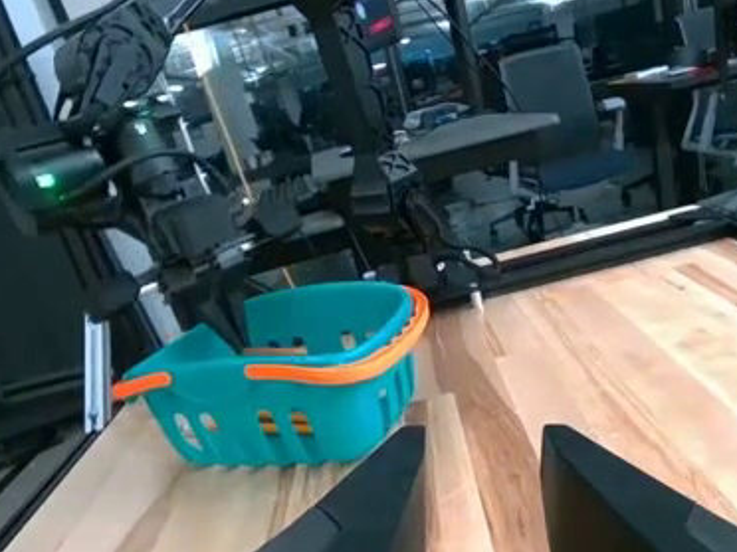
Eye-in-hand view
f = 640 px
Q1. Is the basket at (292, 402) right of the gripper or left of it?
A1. Left

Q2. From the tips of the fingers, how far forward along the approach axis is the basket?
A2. Roughly 325 millimeters

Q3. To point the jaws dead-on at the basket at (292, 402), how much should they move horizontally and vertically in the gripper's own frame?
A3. Left: 109 millimeters; down: 149 millimeters

